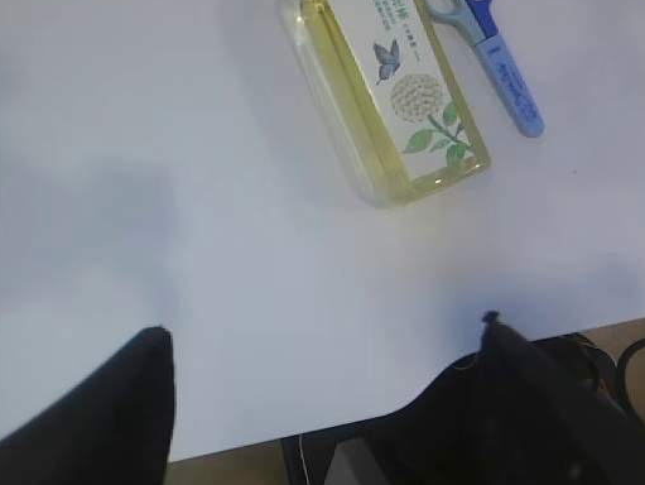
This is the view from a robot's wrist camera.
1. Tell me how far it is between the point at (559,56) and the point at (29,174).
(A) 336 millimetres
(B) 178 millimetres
(A) 336 millimetres
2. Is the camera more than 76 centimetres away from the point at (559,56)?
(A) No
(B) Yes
(A) No
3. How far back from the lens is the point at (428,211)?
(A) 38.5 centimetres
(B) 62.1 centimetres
(A) 38.5 centimetres
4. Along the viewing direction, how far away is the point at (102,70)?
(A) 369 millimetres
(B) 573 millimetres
(A) 369 millimetres
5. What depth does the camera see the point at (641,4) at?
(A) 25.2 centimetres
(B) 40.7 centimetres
(B) 40.7 centimetres
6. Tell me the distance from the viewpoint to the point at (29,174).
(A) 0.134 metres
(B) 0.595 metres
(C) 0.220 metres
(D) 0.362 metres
(D) 0.362 metres
